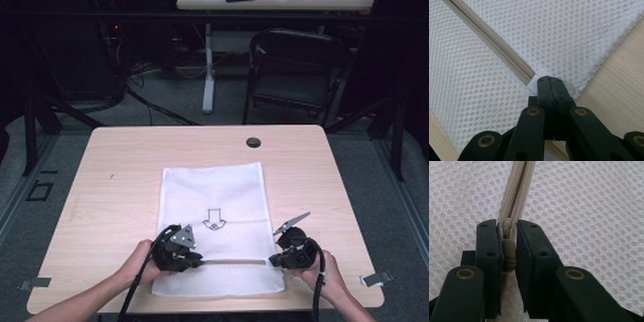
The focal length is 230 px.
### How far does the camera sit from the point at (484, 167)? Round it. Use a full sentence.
In camera coordinates, the point at (484, 167) has a depth of 13 cm.

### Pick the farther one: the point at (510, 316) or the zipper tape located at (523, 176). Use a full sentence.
Of the point at (510, 316) and the zipper tape located at (523, 176), the one with the larger depth is the zipper tape located at (523, 176).

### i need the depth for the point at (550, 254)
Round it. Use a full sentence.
Relative to the camera, the point at (550, 254) sits at a depth of 8 cm.

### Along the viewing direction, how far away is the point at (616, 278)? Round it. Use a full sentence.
Looking through the camera, the point at (616, 278) is about 13 cm away.

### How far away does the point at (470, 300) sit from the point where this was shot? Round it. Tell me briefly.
The depth of the point at (470, 300) is 6 cm.

